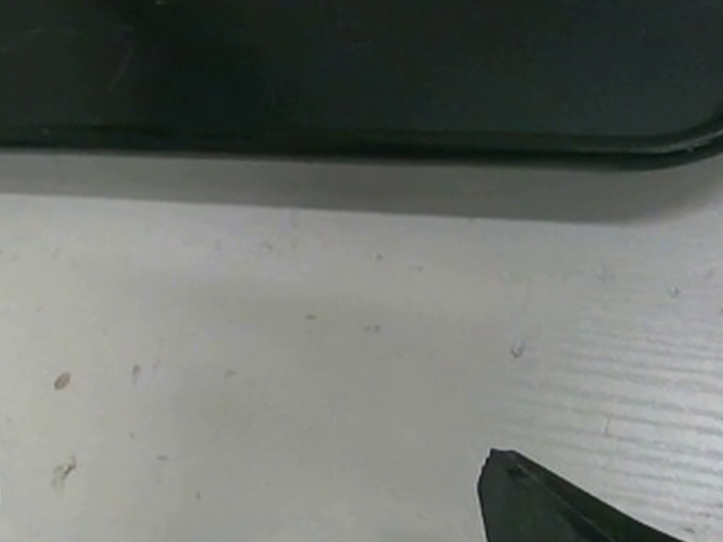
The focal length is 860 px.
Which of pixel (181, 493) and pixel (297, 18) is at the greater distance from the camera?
Pixel (297, 18)
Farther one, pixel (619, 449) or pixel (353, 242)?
Pixel (353, 242)
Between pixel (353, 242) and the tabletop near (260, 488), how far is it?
71 mm
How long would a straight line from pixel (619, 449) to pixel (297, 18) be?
158 mm
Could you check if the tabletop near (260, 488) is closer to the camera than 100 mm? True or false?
False
